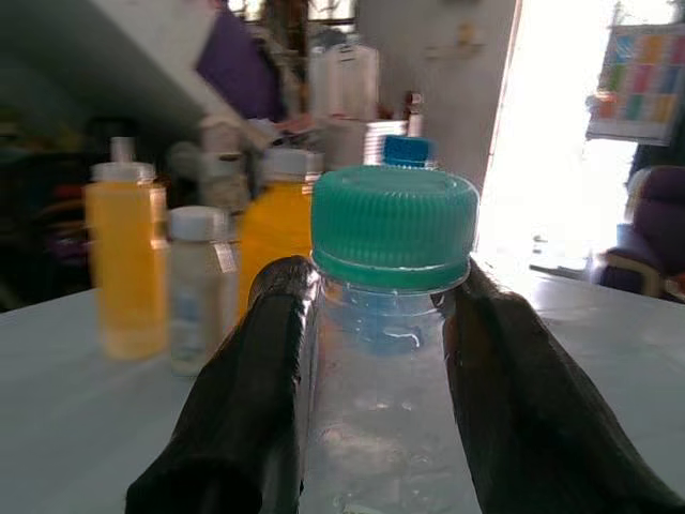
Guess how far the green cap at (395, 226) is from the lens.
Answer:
73 millimeters
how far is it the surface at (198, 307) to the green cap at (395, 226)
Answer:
320 millimeters
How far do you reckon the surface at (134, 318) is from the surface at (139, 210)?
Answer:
98 millimeters
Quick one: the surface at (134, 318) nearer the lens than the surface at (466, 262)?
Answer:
No
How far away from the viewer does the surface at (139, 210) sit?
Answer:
361 millimeters
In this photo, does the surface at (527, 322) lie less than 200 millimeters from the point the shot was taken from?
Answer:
Yes
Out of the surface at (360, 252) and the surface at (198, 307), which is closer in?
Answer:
The surface at (360, 252)
